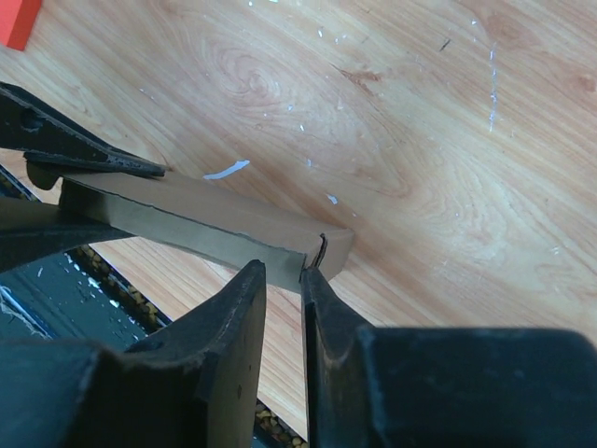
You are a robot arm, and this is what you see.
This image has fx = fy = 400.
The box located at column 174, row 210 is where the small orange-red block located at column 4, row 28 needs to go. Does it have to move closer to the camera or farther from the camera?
closer
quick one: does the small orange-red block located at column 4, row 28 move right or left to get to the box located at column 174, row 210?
right
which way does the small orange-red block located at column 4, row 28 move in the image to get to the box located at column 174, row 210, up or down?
down
